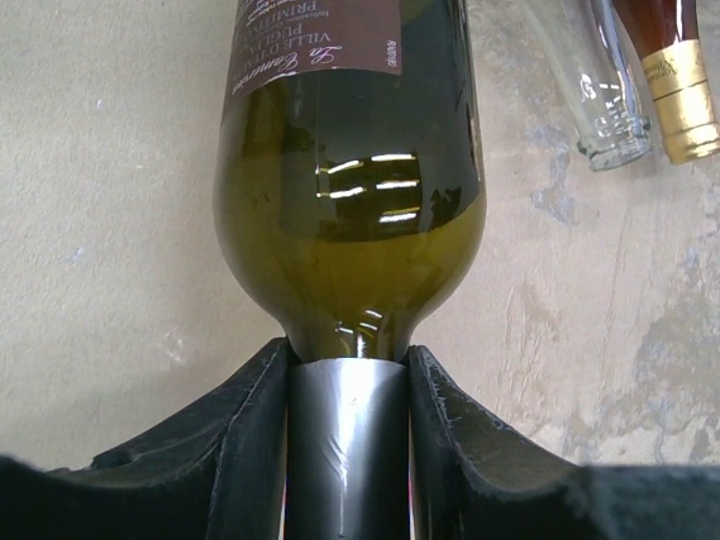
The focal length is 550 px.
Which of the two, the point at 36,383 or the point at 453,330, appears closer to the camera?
the point at 36,383

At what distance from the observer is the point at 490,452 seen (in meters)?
0.08

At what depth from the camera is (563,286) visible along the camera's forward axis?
29.0 centimetres

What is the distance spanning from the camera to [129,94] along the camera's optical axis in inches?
8.48

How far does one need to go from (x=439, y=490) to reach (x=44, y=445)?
0.534ft

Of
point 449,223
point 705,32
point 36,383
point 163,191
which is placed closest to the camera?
point 449,223

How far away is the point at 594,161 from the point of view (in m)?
0.24

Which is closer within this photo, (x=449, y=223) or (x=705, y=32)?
(x=449, y=223)

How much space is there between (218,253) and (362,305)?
0.11m

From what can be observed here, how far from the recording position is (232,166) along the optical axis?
0.434ft

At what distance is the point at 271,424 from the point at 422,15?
0.348 ft

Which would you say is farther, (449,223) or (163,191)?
(163,191)

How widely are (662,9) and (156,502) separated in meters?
0.34

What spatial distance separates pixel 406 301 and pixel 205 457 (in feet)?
0.21

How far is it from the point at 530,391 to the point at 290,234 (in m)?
0.19

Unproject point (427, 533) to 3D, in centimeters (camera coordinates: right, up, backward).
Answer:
(1.2, -4.6, -9.5)

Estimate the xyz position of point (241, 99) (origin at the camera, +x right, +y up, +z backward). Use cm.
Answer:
(-3.0, 4.3, -13.7)

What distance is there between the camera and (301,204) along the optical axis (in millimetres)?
122

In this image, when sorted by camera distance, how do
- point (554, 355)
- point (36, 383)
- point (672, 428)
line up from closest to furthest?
point (36, 383)
point (554, 355)
point (672, 428)

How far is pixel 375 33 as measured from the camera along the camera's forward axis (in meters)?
0.13

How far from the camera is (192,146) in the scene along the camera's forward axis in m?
0.22

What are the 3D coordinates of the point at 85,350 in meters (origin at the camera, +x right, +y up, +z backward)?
(-0.097, -0.029, -0.196)

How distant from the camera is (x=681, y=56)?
286 mm
